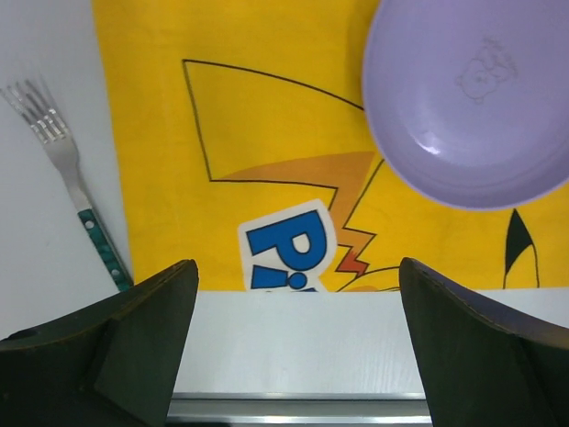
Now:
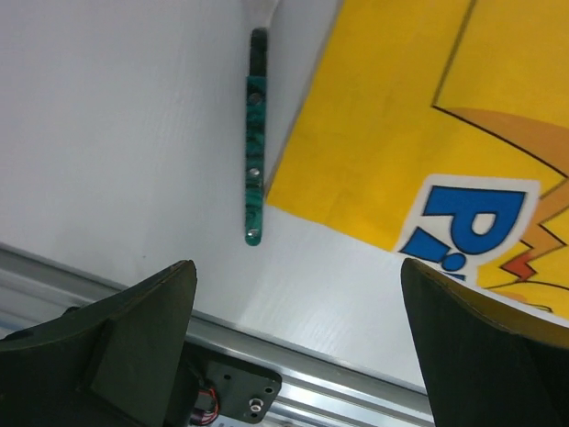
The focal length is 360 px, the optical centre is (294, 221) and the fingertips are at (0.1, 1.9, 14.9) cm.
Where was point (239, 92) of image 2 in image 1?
[81, 223]
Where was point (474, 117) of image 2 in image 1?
[242, 176]
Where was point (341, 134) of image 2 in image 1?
[161, 223]
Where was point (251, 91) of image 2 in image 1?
[84, 221]
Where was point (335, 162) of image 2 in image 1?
[168, 242]
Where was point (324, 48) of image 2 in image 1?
[119, 174]
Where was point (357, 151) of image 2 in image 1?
[178, 229]
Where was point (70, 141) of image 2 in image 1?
out of view
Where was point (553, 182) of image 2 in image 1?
[329, 195]
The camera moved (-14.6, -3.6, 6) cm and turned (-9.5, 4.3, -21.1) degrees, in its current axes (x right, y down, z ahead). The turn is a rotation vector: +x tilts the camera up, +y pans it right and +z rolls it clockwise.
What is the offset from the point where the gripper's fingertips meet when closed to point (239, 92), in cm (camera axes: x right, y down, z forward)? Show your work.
In image 1: (81, 223)
Lens distortion: small
Without the rotation = (81, 223) rotated by (9.5, -4.3, 21.1) degrees = (62, 74)
Shift in x = 62 - 239 = -177 px
Pixels from centre = 62 - 294 = -232 px
Depth = (focal length * move right - pixels from centre * move ahead) / shift = (360 * (-14.6) - (-232) * 6) / (-177) = (-5256 - (-1392)) / (-177) = -3864 / (-177) = 21.8 cm
Right of the camera = (x - centre x) * depth / focal length = (239 - 294) * 21.8 / 360 = -3.3 cm
Down from the camera = (y - centre y) * depth / focal length = (92 - 221) * 21.8 / 360 = -7.8 cm
From the fingertips = (right, down, depth) - fingertips = (-3.3, -7.8, 21.8) - (0.1, 1.9, 14.9) = (-3.4, -9.7, 6.9) cm
Between the fingers? no
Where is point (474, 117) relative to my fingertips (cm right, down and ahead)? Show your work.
In image 1: (242, 176)
Lens distortion: small
Without the rotation = (242, 176) rotated by (9.5, -4.3, 21.1) degrees = (244, 92)
Shift in x = 244 - 474 = -230 px
Pixels from centre = 244 - 294 = -50 px
Depth = (focal length * move right - pixels from centre * move ahead) / shift = (360 * (-14.6) - (-50) * 6) / (-230) = (-5256 - (-300)) / (-230) = -4956 / (-230) = 21.5 cm
Right of the camera = (x - centre x) * depth / focal length = (474 - 294) * 21.5 / 360 = 10.8 cm
Down from the camera = (y - centre y) * depth / focal length = (117 - 221) * 21.5 / 360 = -6.2 cm
From the fingertips = (right, down, depth) - fingertips = (10.8, -6.2, 21.5) - (0.1, 1.9, 14.9) = (10.7, -8.1, 6.6) cm
Between the fingers? no
